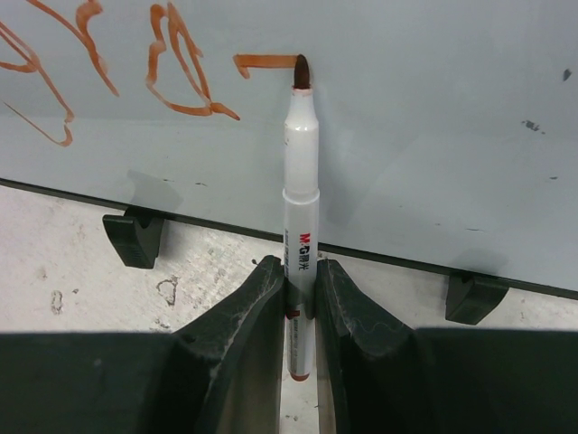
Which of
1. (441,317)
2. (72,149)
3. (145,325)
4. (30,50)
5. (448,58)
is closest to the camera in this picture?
(448,58)

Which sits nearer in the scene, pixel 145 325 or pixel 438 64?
pixel 438 64

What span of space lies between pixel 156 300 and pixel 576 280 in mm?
176

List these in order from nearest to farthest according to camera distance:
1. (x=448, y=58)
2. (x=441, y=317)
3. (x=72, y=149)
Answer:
(x=448, y=58) → (x=72, y=149) → (x=441, y=317)

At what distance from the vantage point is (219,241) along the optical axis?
0.188 m

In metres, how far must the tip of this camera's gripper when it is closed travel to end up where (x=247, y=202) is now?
0.031

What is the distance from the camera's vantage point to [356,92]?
0.284 feet

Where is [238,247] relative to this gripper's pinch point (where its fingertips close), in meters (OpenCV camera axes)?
(-0.028, -0.004, 0.037)

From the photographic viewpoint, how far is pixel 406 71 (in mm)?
79

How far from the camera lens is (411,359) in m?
0.032

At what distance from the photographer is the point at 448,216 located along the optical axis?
118 mm

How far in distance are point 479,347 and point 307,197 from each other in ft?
0.245

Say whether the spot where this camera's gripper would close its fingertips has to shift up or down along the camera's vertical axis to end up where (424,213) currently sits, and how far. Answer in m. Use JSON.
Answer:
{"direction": "up", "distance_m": 0.019}

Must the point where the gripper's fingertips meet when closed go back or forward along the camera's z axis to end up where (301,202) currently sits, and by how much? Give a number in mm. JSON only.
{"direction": "back", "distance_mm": 45}

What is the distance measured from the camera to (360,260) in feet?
0.581

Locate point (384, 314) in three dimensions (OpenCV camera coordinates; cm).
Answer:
(2.1, 2.2, 8.6)

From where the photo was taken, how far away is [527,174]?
3.74 inches

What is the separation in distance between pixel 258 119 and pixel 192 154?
0.103ft

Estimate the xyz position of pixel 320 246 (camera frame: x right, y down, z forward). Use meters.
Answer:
(0.013, 0.012, 0.156)

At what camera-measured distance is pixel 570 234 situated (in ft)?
0.364

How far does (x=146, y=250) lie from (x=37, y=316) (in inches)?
3.19

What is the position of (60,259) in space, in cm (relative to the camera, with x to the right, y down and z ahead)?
(-11.4, 2.1, 20.0)

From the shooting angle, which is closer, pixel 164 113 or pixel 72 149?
pixel 164 113

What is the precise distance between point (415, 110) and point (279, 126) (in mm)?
34

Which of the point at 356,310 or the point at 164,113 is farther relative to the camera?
the point at 164,113

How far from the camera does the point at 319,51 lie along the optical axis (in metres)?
0.080

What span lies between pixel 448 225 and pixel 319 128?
0.055 metres
